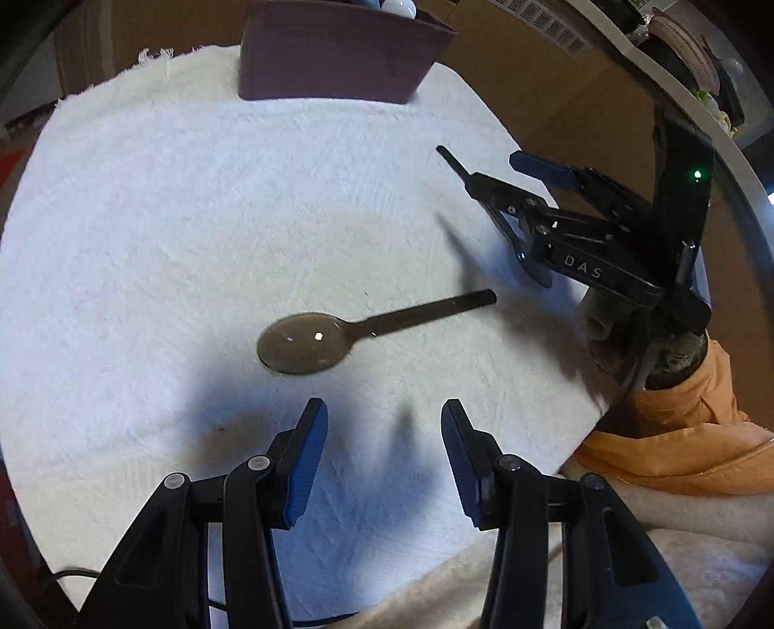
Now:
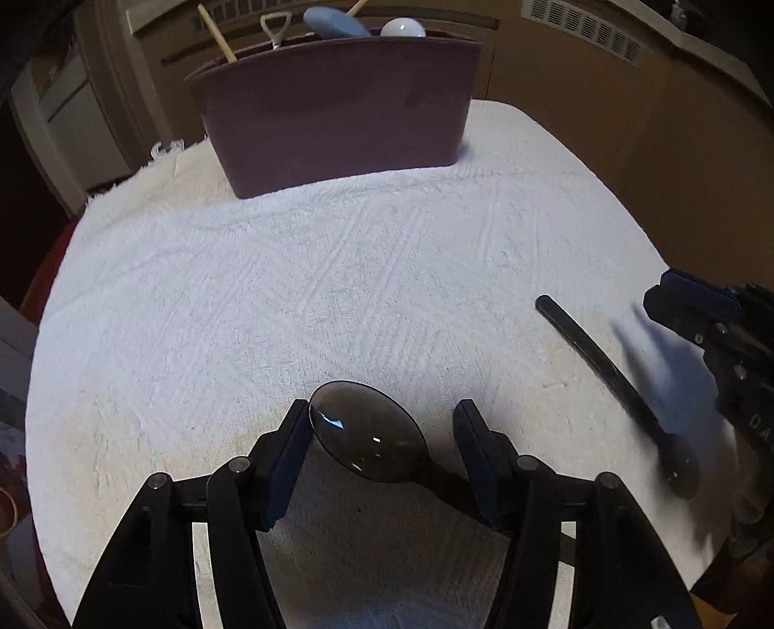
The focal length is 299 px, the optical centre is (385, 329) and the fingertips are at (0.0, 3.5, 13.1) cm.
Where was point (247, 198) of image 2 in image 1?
[253, 100]
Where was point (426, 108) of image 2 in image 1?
[401, 64]
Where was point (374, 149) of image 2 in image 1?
[358, 83]
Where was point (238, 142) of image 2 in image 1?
[264, 54]
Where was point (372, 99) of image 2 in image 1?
[370, 51]
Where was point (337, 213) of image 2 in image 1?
[329, 121]
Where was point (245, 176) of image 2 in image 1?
[258, 82]
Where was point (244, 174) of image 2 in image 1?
[257, 81]
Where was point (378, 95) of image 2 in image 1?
[375, 49]
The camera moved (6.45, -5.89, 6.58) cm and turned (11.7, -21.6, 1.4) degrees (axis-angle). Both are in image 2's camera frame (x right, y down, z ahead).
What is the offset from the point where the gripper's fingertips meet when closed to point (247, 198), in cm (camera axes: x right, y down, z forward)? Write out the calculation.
Same point in image 1: (253, 100)
Lens distortion: too large to triangulate
Depth by eye ≈ 18.8 cm
Right of the camera ≈ -10.1 cm
Down from the camera ≈ -9.6 cm
Offset = (right, down, depth) − fingertips = (-10.1, -9.6, 18.8) − (0.0, 3.5, 13.1) = (-10.1, -13.1, 5.7) cm
Is that point where the fingertips would close? no
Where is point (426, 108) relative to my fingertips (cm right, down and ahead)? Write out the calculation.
Same point in image 1: (401, 64)
Lens distortion: too large to triangulate
Depth by eye ≈ 15.6 cm
Right of the camera ≈ 2.7 cm
Down from the camera ≈ -14.5 cm
Offset = (right, down, depth) − fingertips = (2.7, -14.5, 15.6) − (0.0, 3.5, 13.1) = (2.7, -18.0, 2.5) cm
Is that point where the fingertips would close? no
